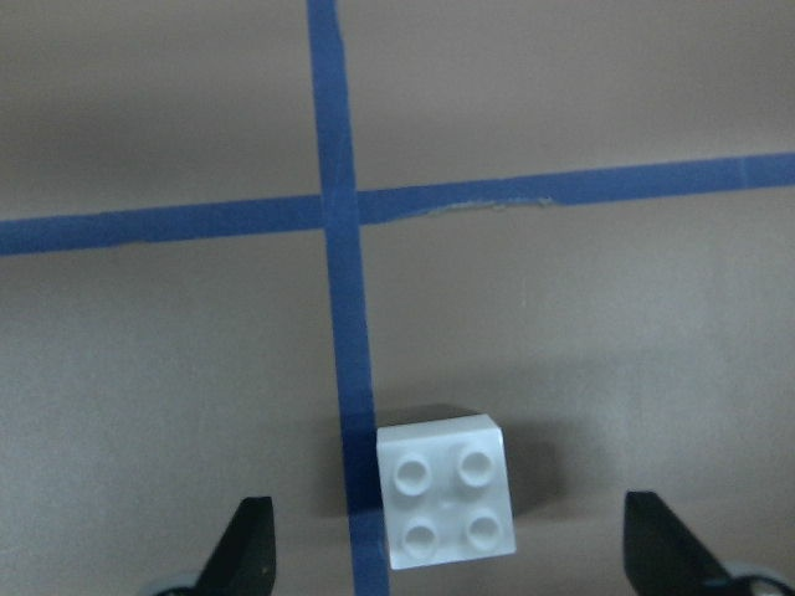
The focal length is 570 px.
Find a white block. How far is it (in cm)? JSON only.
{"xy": [442, 472], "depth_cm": 14.7}
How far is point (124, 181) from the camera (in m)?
0.169
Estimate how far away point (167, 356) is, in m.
0.168
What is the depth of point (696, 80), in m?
0.176
